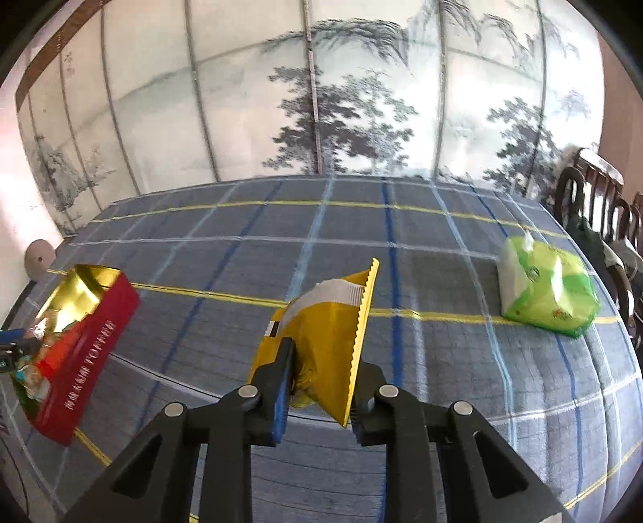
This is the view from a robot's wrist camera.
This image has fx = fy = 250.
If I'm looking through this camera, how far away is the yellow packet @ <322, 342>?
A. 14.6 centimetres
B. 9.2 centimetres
B. 9.2 centimetres
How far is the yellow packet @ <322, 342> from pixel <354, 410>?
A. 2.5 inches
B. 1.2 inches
B. 1.2 inches
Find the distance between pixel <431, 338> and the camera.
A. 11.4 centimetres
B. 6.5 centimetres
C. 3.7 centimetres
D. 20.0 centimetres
D. 20.0 centimetres
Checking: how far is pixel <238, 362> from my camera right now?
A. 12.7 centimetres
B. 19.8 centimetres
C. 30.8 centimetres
B. 19.8 centimetres
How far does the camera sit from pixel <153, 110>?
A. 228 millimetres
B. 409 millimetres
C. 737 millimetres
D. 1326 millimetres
C. 737 millimetres
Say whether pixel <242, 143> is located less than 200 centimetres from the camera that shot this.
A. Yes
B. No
A. Yes
